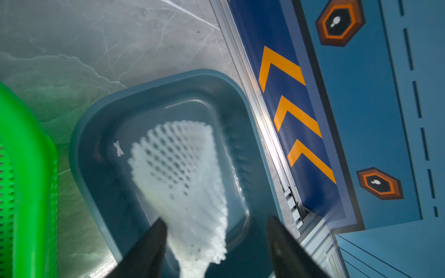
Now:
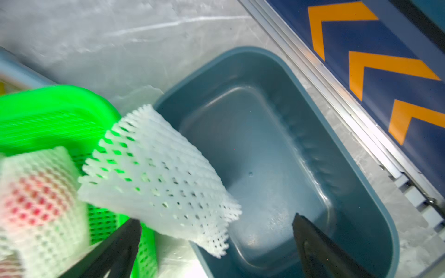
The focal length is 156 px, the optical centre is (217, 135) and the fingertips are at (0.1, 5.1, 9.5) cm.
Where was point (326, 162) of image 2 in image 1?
[250, 172]
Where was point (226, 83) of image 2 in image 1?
[186, 92]
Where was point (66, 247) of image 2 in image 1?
out of view
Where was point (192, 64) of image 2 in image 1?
[146, 52]
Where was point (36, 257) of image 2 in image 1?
out of view
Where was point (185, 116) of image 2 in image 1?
[136, 112]
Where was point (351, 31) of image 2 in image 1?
[287, 82]
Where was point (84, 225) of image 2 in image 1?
out of view
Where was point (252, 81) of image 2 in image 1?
[211, 98]
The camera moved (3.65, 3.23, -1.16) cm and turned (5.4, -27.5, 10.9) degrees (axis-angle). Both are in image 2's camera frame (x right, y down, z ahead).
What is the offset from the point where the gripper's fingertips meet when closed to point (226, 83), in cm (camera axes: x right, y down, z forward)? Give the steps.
In image 1: (186, 92)
Lens distortion: small
Without the rotation = (186, 92) rotated by (-5.4, 27.5, -10.9) degrees = (256, 107)
Parallax in x = 256 − 226 = 30 px
Pixels from centre = 256 − 217 = 39 px
Depth = (focal length × move right − pixels from centre × move ahead) ÷ parallax = (156 × 3.65 − 39 × (-1.16)) ÷ 30 = (569.4 − (-45.24)) ÷ 30 = 614.64 ÷ 30 = 20.5 cm
Right of the camera ≈ 1.1 cm
Down from the camera ≈ -6.5 cm
Offset = (right, down, depth) − fingertips = (1.1, -6.5, 20.5) − (0.1, 5.1, 9.5) = (1.0, -11.6, 11.0) cm
Would the fingertips close on that exact spot? no
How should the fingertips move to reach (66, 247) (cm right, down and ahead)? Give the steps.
In image 1: out of view, so can't triangulate
Depth by eye ≈ 18.1 cm
Right of the camera ≈ -17.5 cm
Down from the camera ≈ 12.1 cm
Offset = (right, down, depth) − fingertips = (-17.5, 12.1, 18.1) − (0.1, 5.1, 9.5) = (-17.6, 7.0, 8.6) cm
Would the fingertips close on that exact spot? no
